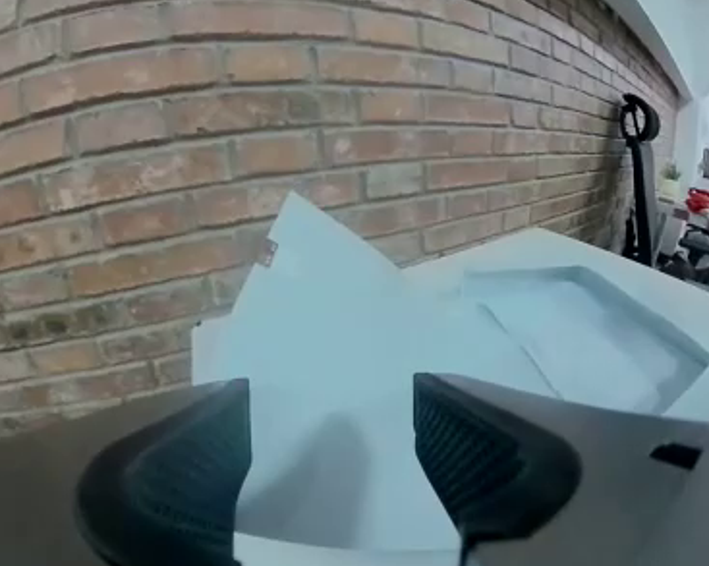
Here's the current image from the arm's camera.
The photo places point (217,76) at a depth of 0.262 meters.
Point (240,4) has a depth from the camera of 0.232 meters.
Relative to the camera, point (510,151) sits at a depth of 0.540 meters.
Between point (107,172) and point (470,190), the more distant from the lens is point (470,190).
